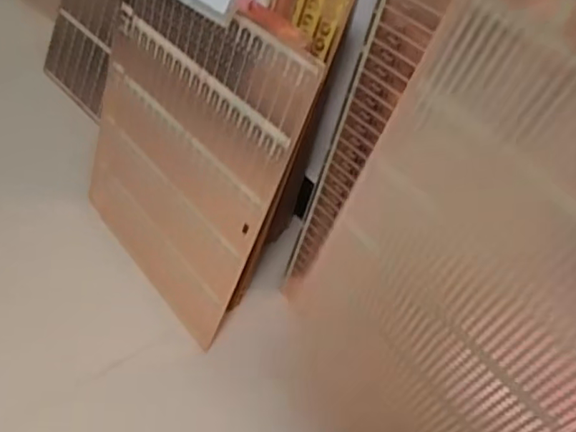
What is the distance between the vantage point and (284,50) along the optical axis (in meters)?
0.635

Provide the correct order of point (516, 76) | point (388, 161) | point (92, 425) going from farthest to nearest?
point (92, 425)
point (388, 161)
point (516, 76)

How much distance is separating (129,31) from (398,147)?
0.525 metres

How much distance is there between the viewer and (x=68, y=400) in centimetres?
79.6

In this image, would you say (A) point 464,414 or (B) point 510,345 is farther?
(A) point 464,414

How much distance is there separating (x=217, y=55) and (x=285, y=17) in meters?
0.094

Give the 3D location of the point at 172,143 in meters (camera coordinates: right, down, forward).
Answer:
(-0.165, -0.100, 0.799)

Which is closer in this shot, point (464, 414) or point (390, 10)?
point (464, 414)

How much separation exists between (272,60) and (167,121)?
217 millimetres

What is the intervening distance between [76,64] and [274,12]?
0.718m

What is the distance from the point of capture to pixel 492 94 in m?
0.392

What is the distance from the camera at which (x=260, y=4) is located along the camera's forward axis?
2.192 feet

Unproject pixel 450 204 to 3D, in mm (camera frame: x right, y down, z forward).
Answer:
(118, -6, 440)

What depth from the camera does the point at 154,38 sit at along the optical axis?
2.590 ft

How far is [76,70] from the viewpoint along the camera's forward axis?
121.9 cm

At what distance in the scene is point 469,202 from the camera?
42.7 centimetres

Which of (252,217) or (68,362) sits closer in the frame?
(252,217)

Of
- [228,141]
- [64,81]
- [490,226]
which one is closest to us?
[490,226]

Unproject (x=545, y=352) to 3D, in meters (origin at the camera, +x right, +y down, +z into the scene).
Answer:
(0.182, 0.100, 0.420)

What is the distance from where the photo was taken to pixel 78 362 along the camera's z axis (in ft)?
2.701

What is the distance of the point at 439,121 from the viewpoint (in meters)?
0.424

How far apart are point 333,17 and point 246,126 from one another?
152 mm

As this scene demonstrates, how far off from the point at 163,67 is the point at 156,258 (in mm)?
289
